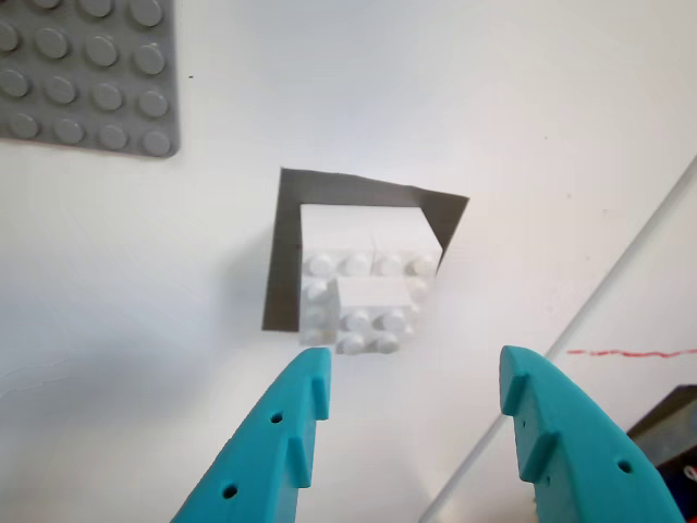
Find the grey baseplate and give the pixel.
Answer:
[88, 76]

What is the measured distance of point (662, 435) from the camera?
0.19 metres

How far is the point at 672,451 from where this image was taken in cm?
18.9

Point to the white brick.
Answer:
(365, 288)

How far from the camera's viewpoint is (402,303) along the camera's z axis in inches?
3.25
